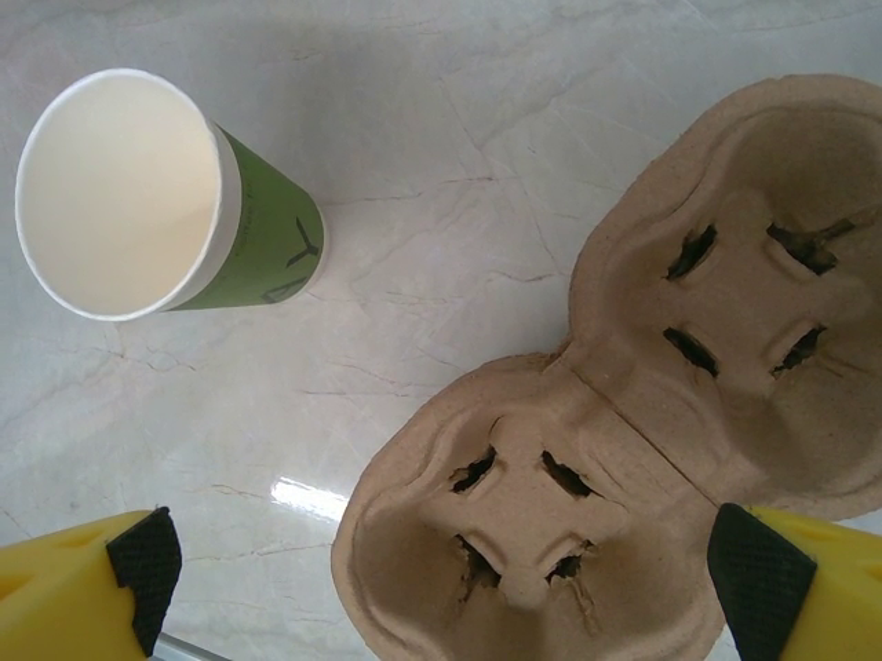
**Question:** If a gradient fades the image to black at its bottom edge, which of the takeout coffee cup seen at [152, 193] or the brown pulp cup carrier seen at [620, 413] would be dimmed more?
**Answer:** the brown pulp cup carrier

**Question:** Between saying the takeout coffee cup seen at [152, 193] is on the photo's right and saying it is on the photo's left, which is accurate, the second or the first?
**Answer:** the second

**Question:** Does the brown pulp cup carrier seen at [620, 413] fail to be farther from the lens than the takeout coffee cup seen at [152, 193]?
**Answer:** yes

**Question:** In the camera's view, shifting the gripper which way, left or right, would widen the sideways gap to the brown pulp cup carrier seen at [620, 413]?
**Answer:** left

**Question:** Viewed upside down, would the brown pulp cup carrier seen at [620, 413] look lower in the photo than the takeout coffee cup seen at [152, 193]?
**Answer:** no

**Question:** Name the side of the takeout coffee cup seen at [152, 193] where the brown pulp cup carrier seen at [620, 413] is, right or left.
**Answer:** right

